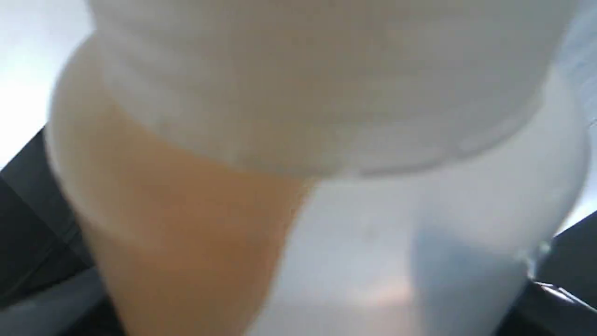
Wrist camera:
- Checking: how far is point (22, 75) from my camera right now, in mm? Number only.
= 281
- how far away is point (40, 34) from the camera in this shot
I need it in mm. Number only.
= 278
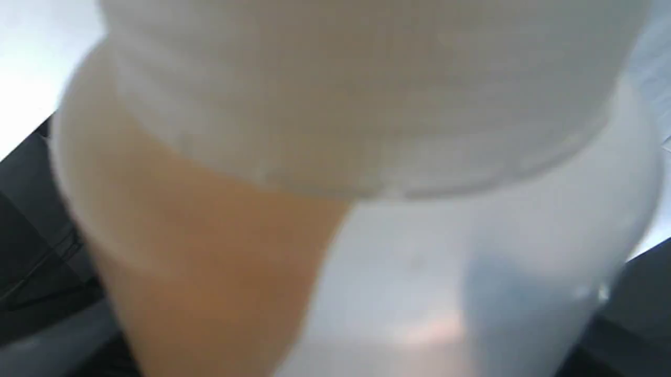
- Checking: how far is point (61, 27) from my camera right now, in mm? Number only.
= 290
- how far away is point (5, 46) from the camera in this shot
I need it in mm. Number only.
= 261
